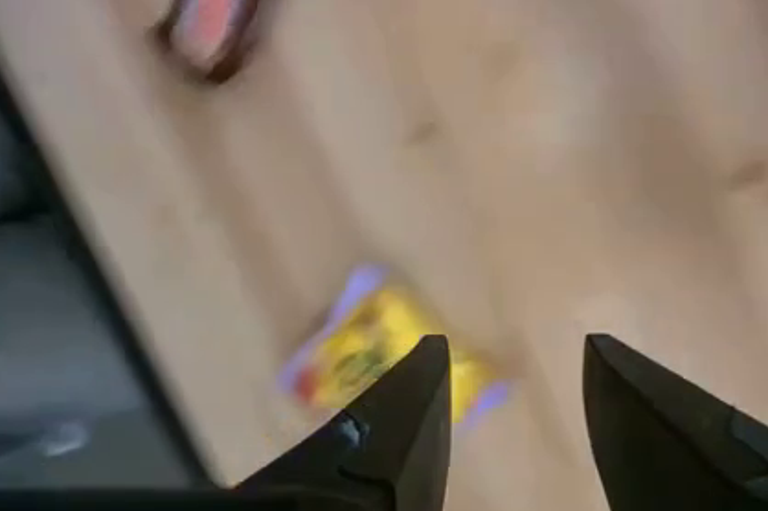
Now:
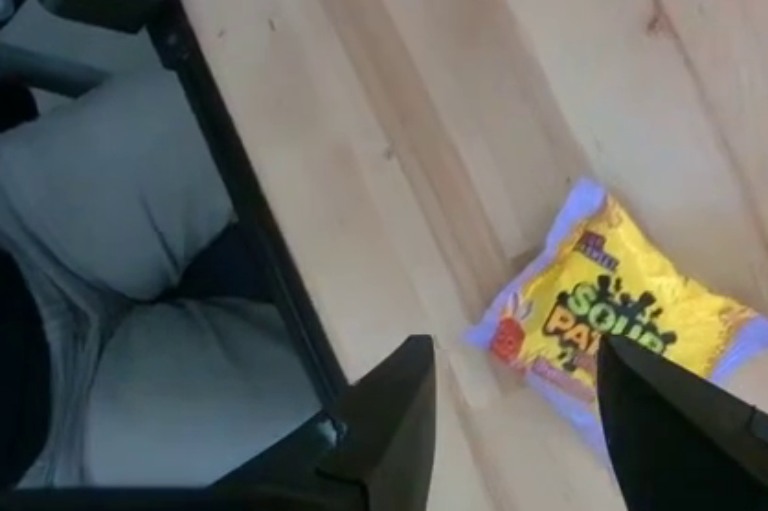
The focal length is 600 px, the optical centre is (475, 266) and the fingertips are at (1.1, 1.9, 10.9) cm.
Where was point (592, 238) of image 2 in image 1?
[371, 312]
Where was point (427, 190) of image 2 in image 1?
[241, 252]
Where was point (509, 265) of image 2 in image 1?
[309, 323]
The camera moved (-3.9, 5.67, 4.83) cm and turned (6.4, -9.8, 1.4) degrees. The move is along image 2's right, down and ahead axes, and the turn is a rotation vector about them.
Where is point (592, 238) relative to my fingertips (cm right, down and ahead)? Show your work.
In image 1: (371, 312)
Lens distortion: small
Without the rotation = (371, 312) rotated by (-6.4, 9.8, -1.4) degrees = (476, 381)
Shift in y = 381 - 238 = 143 px
Pixels from centre = 381 - 266 = 115 px
Depth = (focal length * move down - pixels from centre * move ahead) / shift = (600 * 5.67 - 115 * 4.83) / 143 = (3402 - 555.45) / 143 = 2846.55 / 143 = 19.9 cm
Right of the camera = (x - centre x) * depth / focal length = (592 - 475) * 19.9 / 600 = 3.9 cm
Down from the camera = (y - centre y) * depth / focal length = (238 - 266) * 19.9 / 600 = -0.9 cm
From the fingertips = (right, down, depth) - fingertips = (3.9, -0.9, 19.9) - (1.1, 1.9, 10.9) = (2.8, -2.8, 9.0) cm
If I closed now, would that point be between the fingertips? no
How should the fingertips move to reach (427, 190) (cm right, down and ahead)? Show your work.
In image 1: (241, 252)
Lens distortion: small
Without the rotation = (241, 252) rotated by (-6.4, 9.8, -1.4) degrees = (353, 323)
Shift in y = 323 - 190 = 133 px
Pixels from centre = 323 - 266 = 57 px
Depth = (focal length * move down - pixels from centre * move ahead) / shift = (600 * 5.67 - 57 * 4.83) / 133 = (3402 - 275.31) / 133 = 3126.69 / 133 = 23.5 cm
Right of the camera = (x - centre x) * depth / focal length = (427 - 475) * 23.5 / 600 = -1.9 cm
Down from the camera = (y - centre y) * depth / focal length = (190 - 266) * 23.5 / 600 = -3.0 cm
From the fingertips = (right, down, depth) - fingertips = (-1.9, -3.0, 23.5) - (1.1, 1.9, 10.9) = (-3.0, -4.9, 12.6) cm
If I closed now, would that point be between the fingertips? no
